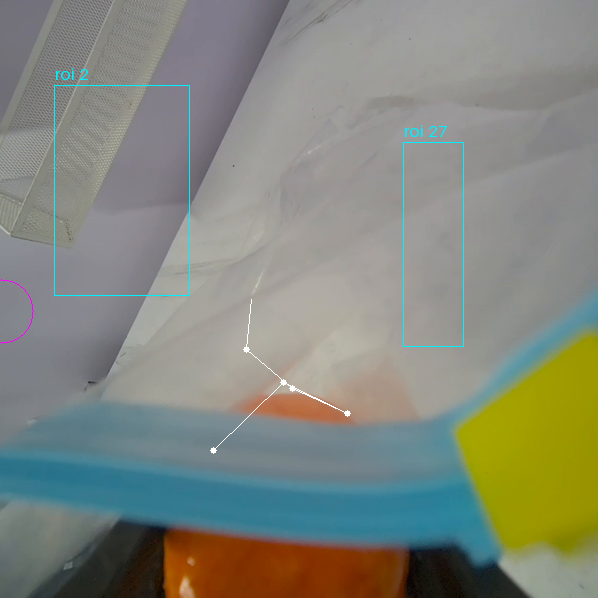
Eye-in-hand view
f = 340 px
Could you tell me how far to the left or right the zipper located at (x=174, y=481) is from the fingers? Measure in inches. I'd say 0.9 in to the left.
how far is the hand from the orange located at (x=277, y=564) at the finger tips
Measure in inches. The gap is 1.2 in.
